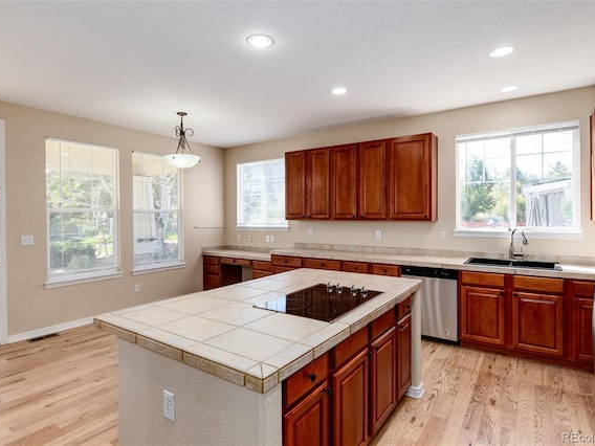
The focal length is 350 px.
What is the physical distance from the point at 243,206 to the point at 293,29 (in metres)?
4.16

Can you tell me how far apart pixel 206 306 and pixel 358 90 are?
8.68ft

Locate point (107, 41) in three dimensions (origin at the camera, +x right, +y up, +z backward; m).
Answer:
(-1.37, 1.31, -2.48)

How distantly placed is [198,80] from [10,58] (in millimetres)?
1432

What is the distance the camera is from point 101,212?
4616mm

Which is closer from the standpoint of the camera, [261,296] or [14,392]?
[261,296]

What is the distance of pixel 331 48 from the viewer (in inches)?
104

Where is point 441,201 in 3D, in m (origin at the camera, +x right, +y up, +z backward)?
(1.76, 0.26, -4.24)

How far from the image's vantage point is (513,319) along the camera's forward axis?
10.9 feet

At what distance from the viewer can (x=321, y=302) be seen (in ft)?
6.68

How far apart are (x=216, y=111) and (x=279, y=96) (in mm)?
919

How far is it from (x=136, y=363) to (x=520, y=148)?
4.17m

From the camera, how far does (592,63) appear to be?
2.89 metres

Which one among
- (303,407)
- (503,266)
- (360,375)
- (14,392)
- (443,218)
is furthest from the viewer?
(443,218)

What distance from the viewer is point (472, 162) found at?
412 cm

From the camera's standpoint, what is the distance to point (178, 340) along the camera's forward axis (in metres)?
1.43

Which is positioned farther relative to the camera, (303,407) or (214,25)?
(214,25)

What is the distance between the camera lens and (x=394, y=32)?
2.40m

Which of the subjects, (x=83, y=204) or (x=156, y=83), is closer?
(x=156, y=83)

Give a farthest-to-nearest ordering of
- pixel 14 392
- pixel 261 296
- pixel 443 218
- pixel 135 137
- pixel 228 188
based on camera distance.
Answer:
1. pixel 228 188
2. pixel 135 137
3. pixel 443 218
4. pixel 14 392
5. pixel 261 296

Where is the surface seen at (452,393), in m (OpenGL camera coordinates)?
(1.21, -1.33, -2.73)

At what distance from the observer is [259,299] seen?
2.10 meters

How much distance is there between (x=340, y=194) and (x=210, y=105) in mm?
1998
